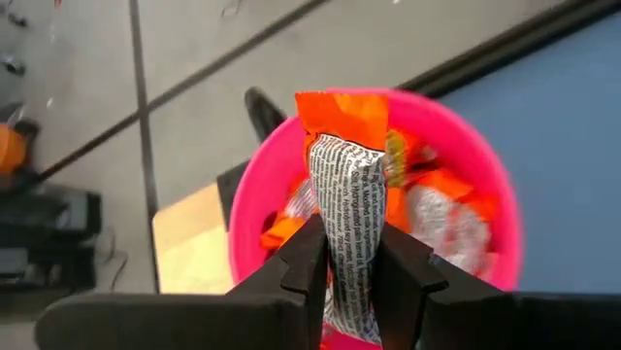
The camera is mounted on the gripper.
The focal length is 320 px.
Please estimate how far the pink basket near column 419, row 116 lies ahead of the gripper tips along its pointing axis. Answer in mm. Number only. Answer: 70
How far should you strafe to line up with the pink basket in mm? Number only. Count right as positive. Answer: +46
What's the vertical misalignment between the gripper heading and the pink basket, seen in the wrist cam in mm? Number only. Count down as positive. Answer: -29
